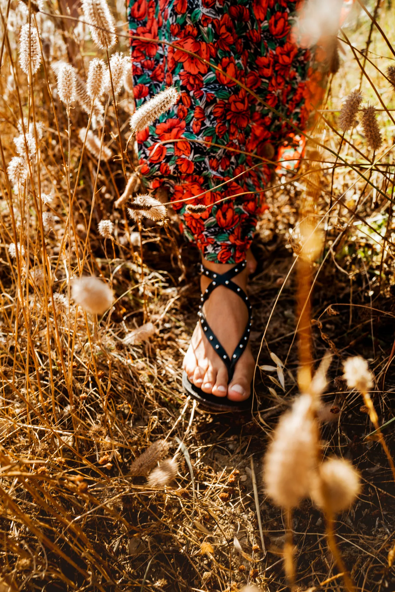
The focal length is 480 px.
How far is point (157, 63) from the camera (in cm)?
66.9
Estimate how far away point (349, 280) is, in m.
0.793
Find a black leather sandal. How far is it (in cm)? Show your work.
Position in the image: (218, 346)
Endpoints: (216, 410), (226, 272)
Size in pixels = sqrt((226 - 216)**2 + (410 - 272)**2) = 138 px
Actual size ~ 19.9 cm
Distance from the camera = focal length * actual size / size in pixels = 480 * 19.9 / 138 = 69.2 cm
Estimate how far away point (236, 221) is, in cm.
69.8
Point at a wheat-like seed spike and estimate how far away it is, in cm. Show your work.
Position in the image: (25, 49)
Endpoints: (28, 23), (32, 73)
Size in pixels = sqrt((32 - 28)**2 + (73 - 23)**2) = 50 px
Actual size ~ 5.4 cm
Distance from the camera = focal length * actual size / size in pixels = 480 * 5.4 / 50 = 51.8 cm
